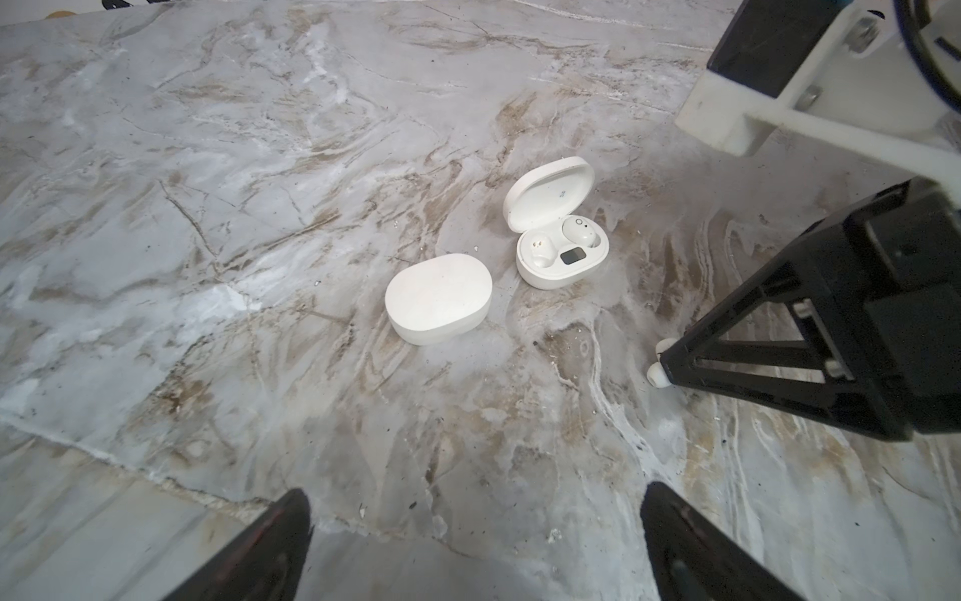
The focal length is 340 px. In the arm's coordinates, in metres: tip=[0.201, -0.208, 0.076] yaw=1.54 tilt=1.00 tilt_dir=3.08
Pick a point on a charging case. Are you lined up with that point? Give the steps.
Charging case: pixel (552, 189)
Spot straight below the gripper: (463, 518)
Error right in the picture ≈ 0.053 m
Error up in the picture ≈ 0.166 m
Picture right, in the arm's axes = (cos(yaw), sin(yaw)) = (cos(1.54), sin(1.54)) = (0.031, 1.000)
Picture up, in the arm's axes = (-sin(yaw), cos(yaw)) = (-1.000, 0.031)
Move = error right * picture right + error up * picture up = 0.053 * (0.031, 1.000) + 0.166 * (-1.000, 0.031) = (-0.164, 0.058) m
Target = tip + move = (0.201, -0.208) + (-0.164, 0.058) = (0.037, -0.150) m
Distance to move = sqrt((-0.164)^2 + 0.058^2) = 0.174 m
Lined up (within 0.02 m)? 0.174 >= 0.02, so no
